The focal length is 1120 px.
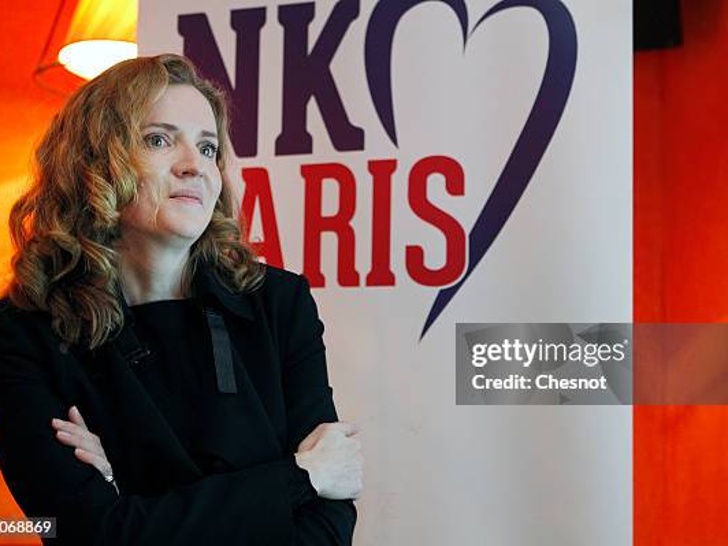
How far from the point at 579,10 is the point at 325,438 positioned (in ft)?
4.55

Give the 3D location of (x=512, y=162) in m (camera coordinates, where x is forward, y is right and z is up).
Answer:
(2.77, 0.37, 0.27)

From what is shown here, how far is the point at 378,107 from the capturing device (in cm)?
290

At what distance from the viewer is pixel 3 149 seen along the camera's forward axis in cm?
438

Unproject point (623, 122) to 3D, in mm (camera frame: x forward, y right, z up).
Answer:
(2692, 624, 362)

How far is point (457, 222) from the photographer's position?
2802 mm

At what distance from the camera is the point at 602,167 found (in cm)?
269

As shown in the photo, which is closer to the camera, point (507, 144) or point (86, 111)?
point (86, 111)

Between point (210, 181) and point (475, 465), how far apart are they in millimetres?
1092

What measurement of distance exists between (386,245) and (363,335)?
24 centimetres

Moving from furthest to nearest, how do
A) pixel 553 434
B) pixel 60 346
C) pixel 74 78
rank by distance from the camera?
pixel 74 78 > pixel 553 434 > pixel 60 346

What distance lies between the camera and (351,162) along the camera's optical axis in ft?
9.57

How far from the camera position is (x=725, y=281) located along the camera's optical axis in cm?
424

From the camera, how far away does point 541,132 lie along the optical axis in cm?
276

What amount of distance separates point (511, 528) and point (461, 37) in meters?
1.23

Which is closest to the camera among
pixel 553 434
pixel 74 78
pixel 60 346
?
pixel 60 346

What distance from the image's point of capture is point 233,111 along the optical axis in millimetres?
3041

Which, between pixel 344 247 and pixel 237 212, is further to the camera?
pixel 344 247

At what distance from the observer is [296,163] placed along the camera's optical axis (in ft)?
9.79

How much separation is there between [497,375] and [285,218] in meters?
0.71

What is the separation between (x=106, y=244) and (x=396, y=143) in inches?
41.4

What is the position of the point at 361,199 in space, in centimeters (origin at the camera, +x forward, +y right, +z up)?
(289, -1, 19)

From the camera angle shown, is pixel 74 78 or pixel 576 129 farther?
pixel 74 78
